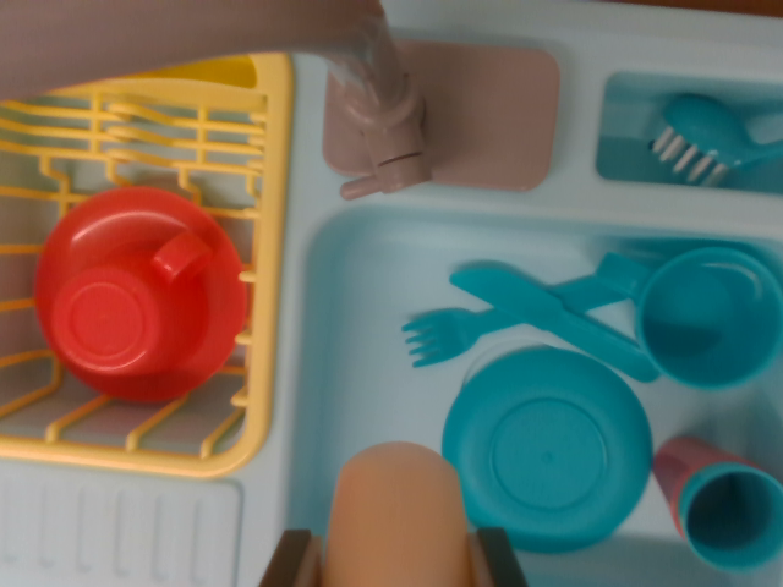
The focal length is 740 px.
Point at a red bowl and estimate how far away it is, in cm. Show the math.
Pixel: (138, 294)
Edge pixels: (64, 218), (217, 370)
Apparent size = sqrt((217 - 64)^2 + (370 - 218)^2) = 216 px
Physical size: about 9.8 cm
Distance from the camera = focal length * physical size / apparent size = 740 * 9.8 / 216 = 33.6 cm
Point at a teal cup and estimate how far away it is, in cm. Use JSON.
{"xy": [707, 314], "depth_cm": 34.4}
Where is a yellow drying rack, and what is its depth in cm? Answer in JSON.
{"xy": [263, 184], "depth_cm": 28.8}
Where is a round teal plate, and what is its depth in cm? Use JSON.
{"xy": [547, 446], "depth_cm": 34.8}
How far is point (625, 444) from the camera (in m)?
0.347
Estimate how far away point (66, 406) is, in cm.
34.3
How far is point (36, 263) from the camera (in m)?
0.354
